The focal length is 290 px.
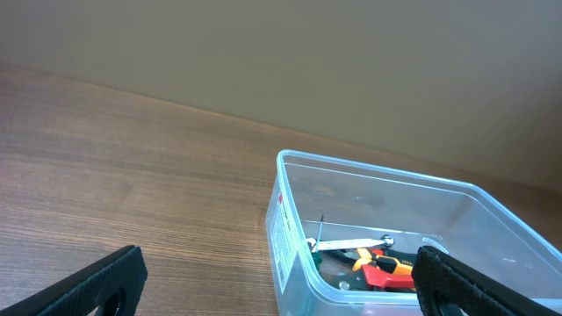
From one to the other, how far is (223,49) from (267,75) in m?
0.099

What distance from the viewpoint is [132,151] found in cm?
40.5

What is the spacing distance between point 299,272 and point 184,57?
0.483 meters

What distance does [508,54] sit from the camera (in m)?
0.600

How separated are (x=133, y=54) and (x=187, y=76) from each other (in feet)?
0.344

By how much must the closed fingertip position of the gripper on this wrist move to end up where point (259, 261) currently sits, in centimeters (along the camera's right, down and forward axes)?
(-2.3, 7.7, 21.2)

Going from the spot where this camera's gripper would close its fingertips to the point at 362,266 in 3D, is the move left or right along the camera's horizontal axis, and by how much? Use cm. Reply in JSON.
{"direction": "right", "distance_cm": 8.9}

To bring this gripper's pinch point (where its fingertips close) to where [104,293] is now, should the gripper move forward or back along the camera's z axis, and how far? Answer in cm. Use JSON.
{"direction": "back", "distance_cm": 2.1}

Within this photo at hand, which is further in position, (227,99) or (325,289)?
(227,99)

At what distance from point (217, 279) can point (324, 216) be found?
166 millimetres

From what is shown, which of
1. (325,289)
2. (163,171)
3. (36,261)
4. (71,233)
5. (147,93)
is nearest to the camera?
(325,289)

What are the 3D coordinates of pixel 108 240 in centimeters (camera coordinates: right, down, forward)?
(-16.8, 7.9, 27.5)

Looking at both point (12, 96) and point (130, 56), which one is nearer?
point (12, 96)

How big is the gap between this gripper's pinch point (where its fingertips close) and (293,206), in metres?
0.149

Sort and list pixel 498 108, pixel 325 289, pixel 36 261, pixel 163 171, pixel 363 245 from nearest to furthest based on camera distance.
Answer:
pixel 325 289
pixel 36 261
pixel 363 245
pixel 163 171
pixel 498 108

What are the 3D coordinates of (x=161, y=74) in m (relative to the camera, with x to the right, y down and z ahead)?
(-0.238, -0.168, 0.561)

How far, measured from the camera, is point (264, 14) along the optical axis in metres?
0.522

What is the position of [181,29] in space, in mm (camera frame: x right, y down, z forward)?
(-185, -239, 523)

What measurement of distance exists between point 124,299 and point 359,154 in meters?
0.596

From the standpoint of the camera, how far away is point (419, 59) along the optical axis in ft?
1.933

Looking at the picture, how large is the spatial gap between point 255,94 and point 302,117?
0.382ft

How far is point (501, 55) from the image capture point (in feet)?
1.968

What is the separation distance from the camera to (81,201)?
0.997 ft

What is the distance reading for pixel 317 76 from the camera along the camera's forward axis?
23.27 inches

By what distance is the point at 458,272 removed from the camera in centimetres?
7.3

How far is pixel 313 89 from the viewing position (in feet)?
1.985

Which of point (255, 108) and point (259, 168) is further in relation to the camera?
point (255, 108)
